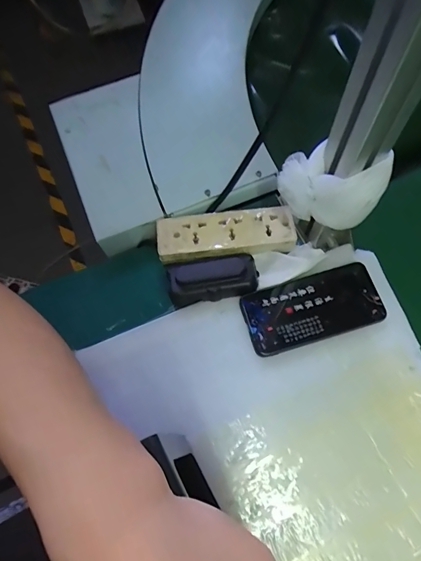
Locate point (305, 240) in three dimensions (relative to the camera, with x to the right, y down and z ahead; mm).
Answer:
(121, -50, 492)

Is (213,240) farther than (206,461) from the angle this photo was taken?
Yes

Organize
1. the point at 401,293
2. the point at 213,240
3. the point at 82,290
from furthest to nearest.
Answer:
the point at 401,293 > the point at 82,290 > the point at 213,240

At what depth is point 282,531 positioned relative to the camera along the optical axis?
1.235 feet

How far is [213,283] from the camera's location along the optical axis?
45.4 cm

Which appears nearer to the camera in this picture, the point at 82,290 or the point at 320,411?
the point at 320,411

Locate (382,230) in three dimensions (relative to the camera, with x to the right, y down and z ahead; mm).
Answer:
(287, -83, 644)

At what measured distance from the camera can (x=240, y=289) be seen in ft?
1.49

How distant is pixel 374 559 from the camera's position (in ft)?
1.19

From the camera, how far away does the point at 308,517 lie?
0.38 m

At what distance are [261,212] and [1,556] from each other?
1.310 feet

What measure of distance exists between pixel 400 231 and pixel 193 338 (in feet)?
1.37

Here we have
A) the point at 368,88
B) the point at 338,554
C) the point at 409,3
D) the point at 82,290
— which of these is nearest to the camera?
the point at 409,3

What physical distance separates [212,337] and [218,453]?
123 mm

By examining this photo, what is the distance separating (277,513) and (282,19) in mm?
717

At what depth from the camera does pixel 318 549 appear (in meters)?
0.37

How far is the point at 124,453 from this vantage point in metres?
0.20

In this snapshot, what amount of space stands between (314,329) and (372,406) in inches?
3.94

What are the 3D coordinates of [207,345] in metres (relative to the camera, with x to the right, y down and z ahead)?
(-0.003, 0.075, 0.445)

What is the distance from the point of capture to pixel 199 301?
0.46 meters

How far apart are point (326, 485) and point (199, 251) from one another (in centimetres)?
28.6

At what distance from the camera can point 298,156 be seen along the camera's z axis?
39.0 cm
